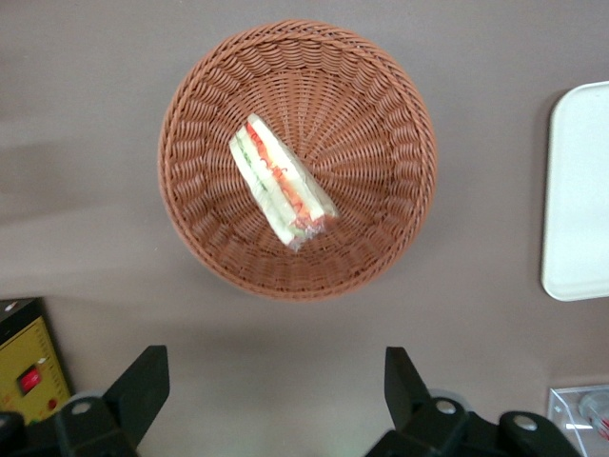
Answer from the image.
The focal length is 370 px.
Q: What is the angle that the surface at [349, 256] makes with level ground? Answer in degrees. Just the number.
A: 57
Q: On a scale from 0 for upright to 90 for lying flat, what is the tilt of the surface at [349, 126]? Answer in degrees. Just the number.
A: 85
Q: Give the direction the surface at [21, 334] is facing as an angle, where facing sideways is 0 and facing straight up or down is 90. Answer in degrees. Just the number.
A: 2
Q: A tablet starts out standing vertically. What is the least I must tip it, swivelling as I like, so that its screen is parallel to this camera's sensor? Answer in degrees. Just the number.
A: 73
